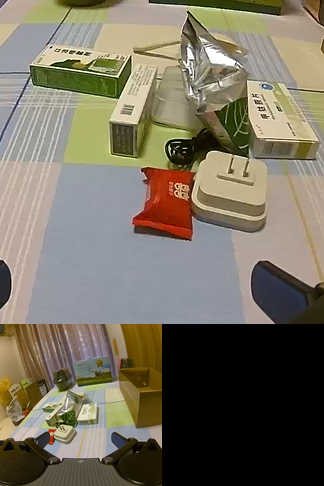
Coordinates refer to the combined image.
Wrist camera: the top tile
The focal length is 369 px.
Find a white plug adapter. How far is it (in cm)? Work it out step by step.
Location: (230, 194)
Endpoints: (193, 182), (267, 200)
Size in pixels = √((267 − 193)² + (200 − 182)²) = 76 px
Real size ≈ 6.1 cm
Distance = focal length × real size ÷ size in pixels = 369 × 6.1 ÷ 76 = 29.6 cm
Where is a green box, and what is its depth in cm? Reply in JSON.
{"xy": [81, 70], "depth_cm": 41.2}
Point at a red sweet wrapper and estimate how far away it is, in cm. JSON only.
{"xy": [166, 202], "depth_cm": 28.4}
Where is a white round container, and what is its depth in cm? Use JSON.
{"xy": [169, 101], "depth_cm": 38.7}
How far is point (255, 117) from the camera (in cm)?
36.3
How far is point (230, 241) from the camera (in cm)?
28.0
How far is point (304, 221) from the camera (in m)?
0.295
